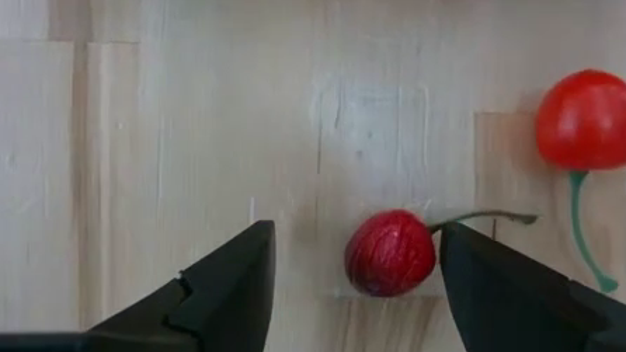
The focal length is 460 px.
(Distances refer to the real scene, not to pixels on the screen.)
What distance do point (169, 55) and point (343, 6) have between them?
0.05 meters

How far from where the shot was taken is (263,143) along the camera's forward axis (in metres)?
0.12

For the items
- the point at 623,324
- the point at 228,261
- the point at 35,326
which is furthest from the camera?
the point at 35,326

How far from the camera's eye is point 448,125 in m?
0.12

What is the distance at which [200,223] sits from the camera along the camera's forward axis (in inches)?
4.57

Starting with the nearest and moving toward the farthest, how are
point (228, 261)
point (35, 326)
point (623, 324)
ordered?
point (623, 324) → point (228, 261) → point (35, 326)

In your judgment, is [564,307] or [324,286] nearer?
[564,307]

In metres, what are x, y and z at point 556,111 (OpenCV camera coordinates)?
(0.058, -0.015, 0.107)

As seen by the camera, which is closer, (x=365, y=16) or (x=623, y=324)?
(x=623, y=324)

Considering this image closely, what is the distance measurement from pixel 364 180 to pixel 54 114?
0.08m

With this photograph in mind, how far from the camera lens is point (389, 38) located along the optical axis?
0.389 feet

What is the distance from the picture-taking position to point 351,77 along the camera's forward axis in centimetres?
11.8

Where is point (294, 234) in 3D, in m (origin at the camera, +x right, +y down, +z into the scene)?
(-0.005, 0.015, 0.117)

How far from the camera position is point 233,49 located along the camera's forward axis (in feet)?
0.38

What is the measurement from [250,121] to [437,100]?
0.162ft

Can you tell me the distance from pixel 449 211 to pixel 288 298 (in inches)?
1.88

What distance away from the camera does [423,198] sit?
0.12 m

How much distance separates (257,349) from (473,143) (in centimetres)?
7.5

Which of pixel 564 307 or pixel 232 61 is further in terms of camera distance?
pixel 232 61

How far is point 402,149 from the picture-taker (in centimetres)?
11.9

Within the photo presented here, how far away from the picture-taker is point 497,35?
0.12 metres

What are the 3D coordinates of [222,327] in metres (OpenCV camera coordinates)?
(-0.013, 0.022, 0.066)

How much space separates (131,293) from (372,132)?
7.4 cm
